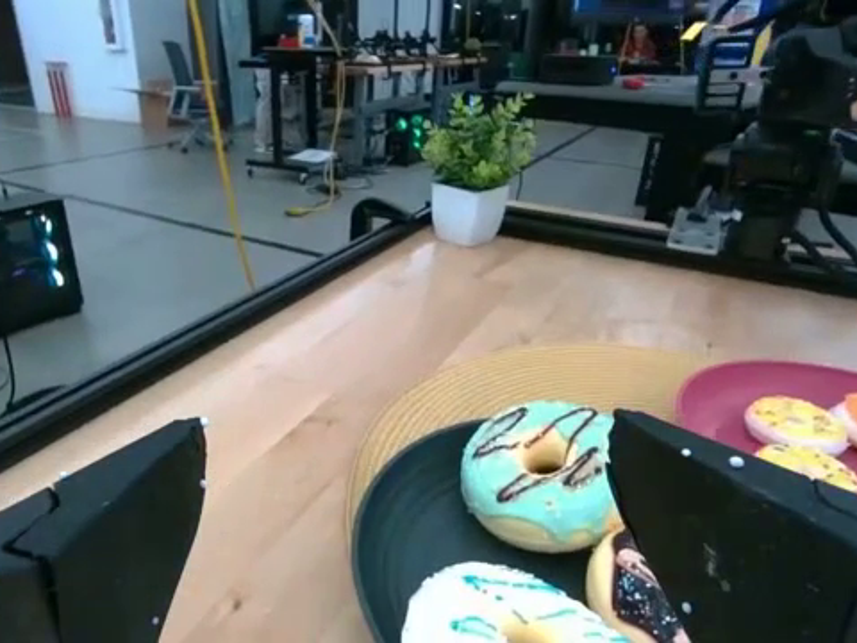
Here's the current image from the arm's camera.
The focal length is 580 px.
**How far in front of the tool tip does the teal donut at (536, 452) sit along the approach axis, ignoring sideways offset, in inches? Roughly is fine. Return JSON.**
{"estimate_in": 6}

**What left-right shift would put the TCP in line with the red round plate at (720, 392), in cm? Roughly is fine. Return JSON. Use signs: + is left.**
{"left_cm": -23}

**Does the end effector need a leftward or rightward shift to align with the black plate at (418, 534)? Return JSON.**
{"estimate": "right"}

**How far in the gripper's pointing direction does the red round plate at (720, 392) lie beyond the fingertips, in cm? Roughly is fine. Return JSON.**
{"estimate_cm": 24}

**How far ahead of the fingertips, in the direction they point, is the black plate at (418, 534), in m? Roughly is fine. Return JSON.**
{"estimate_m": 0.13}

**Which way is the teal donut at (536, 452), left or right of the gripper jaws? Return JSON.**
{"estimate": "right"}

